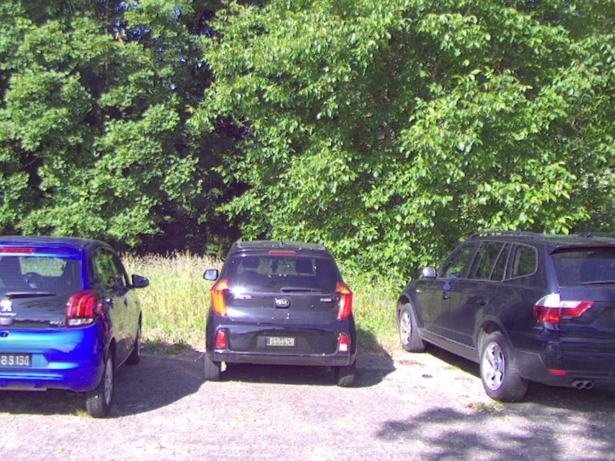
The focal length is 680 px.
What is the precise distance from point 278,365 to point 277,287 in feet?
3.77

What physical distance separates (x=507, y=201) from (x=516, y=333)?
8309 millimetres

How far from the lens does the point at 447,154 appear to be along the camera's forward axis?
14087mm

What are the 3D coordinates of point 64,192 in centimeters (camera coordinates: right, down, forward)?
(-695, -105, 1875)

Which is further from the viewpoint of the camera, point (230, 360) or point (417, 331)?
point (417, 331)

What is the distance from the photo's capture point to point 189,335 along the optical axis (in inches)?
379

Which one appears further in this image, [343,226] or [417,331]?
[343,226]

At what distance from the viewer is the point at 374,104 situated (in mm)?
16280

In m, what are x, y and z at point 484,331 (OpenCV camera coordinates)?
(1.80, 1.01, 7.41)

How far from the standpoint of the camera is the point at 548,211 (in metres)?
14.6

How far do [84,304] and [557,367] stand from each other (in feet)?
13.9

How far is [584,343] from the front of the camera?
651cm

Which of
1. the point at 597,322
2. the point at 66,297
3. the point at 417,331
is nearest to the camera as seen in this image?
the point at 66,297

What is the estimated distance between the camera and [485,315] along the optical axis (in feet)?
24.7

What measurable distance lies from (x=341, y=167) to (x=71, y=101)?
7.23 metres

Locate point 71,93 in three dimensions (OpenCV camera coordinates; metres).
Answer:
(-6.32, -3.56, 17.68)

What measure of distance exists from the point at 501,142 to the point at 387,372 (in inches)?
320

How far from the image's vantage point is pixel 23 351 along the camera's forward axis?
524 cm

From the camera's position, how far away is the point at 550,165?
47.9 ft

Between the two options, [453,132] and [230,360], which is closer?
[230,360]

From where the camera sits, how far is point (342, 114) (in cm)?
1777

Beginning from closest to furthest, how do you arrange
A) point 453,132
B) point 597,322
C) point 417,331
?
point 597,322, point 417,331, point 453,132

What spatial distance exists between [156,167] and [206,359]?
11.3 metres
